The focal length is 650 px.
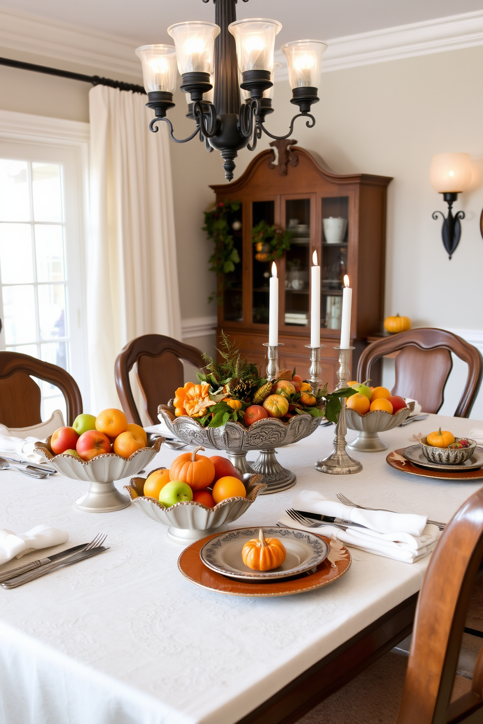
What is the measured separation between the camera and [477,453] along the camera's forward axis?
5.61ft

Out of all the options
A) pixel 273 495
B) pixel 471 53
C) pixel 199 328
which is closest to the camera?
pixel 273 495

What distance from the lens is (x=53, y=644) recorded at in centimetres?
86

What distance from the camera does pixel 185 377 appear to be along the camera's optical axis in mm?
4809

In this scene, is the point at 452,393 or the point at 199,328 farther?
the point at 199,328

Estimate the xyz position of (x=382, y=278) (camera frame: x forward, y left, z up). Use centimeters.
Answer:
(405, -87, 52)

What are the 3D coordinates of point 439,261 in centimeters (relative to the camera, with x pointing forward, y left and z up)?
(382, -116, 59)

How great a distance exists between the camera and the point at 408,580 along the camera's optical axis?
1057 millimetres

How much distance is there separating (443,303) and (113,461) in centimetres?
295

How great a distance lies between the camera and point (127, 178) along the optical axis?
399cm

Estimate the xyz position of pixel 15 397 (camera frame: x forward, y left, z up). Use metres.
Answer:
(2.08, 0.72, -0.11)

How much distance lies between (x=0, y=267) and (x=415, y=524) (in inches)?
120

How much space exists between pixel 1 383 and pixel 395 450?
1216 millimetres

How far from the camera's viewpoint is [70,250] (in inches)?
155

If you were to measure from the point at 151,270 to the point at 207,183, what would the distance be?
942 mm

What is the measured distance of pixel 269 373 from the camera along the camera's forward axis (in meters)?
1.65

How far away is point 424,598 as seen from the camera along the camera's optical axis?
83 cm

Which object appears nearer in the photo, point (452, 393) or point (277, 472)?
point (277, 472)

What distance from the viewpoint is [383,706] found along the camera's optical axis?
113cm

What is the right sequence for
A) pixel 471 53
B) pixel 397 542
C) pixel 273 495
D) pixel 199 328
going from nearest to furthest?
pixel 397 542 < pixel 273 495 < pixel 471 53 < pixel 199 328

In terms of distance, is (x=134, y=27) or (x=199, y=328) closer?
(x=134, y=27)

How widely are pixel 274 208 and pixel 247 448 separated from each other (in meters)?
2.94

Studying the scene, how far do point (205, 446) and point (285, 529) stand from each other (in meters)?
0.42
